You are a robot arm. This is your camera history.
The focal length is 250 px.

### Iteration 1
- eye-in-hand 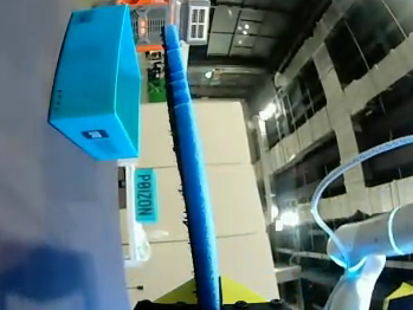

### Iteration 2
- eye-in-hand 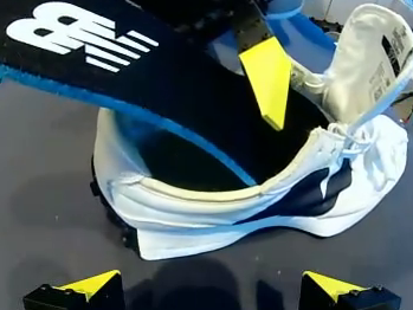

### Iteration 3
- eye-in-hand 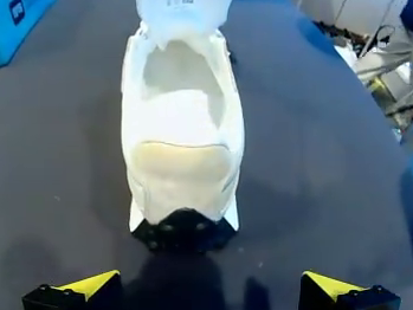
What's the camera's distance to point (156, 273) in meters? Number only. 0.19
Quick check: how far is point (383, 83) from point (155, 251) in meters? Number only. 2.46
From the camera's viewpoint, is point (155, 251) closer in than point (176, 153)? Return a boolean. False
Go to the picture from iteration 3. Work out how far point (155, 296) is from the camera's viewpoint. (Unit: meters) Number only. 0.18
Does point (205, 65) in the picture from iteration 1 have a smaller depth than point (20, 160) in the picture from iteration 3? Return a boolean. False
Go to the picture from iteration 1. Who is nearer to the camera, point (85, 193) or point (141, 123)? point (85, 193)
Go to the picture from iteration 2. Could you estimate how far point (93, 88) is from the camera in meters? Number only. 0.06
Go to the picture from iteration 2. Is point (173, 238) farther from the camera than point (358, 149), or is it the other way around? point (173, 238)
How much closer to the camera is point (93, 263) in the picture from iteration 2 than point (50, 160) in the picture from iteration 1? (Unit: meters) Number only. 0.24
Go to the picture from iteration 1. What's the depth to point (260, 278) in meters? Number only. 2.09
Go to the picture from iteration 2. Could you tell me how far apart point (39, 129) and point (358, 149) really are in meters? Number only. 0.33
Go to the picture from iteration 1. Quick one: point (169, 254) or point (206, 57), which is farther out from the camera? point (206, 57)
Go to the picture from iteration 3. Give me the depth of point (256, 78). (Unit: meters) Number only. 0.34
